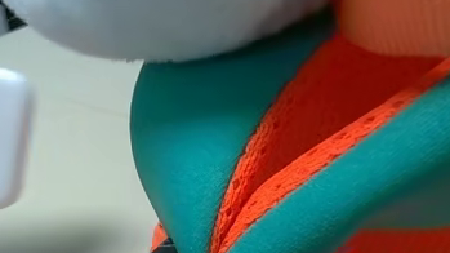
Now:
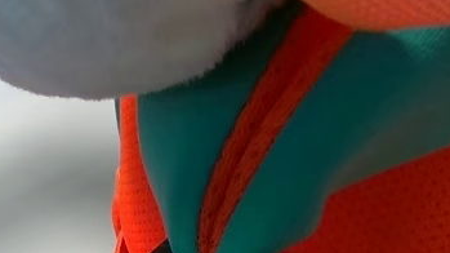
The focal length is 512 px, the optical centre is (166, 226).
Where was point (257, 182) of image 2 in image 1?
moved
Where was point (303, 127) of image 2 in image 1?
moved
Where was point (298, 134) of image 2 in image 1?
moved
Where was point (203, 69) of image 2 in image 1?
moved
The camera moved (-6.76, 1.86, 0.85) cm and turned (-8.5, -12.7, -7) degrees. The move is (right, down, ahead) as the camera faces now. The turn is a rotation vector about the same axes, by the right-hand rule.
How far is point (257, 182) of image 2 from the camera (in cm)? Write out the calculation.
Same point in image 1: it moved, so can't triangulate
Depth: about 8.2 cm
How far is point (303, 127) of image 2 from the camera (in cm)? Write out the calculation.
Same point in image 1: it moved, so can't triangulate
Depth: about 7.4 cm
